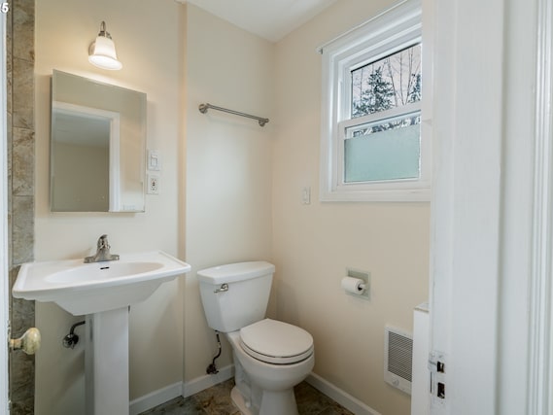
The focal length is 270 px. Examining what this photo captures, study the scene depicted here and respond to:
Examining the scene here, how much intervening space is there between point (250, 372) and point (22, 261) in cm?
120

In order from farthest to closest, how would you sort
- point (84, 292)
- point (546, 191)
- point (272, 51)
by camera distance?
point (272, 51) > point (84, 292) > point (546, 191)

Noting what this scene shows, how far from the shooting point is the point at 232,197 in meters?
1.93

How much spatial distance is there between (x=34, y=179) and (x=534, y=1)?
5.71 ft

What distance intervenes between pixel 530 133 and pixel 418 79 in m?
1.29

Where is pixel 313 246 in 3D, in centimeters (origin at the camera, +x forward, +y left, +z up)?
(182, -25, -26)

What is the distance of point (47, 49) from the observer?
4.24 feet

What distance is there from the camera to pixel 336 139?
1740mm

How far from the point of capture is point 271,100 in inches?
83.4

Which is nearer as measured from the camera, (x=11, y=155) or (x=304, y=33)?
(x=11, y=155)

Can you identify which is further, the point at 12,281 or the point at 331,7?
the point at 331,7

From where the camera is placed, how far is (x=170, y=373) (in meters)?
1.67

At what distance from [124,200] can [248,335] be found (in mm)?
1018

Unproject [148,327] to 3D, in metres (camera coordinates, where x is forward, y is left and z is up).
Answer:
(1.59, 0.75, -0.70)

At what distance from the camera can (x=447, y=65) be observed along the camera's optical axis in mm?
424

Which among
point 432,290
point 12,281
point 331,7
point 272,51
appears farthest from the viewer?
point 272,51

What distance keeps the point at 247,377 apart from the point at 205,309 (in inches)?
18.8

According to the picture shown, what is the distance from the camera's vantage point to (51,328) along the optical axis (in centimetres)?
132

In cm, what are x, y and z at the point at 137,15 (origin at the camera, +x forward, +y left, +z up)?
(155, 79, 109)

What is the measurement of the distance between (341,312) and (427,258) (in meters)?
0.62

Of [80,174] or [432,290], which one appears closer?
[432,290]

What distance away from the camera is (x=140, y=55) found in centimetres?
157

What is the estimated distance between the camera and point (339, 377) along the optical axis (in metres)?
1.67
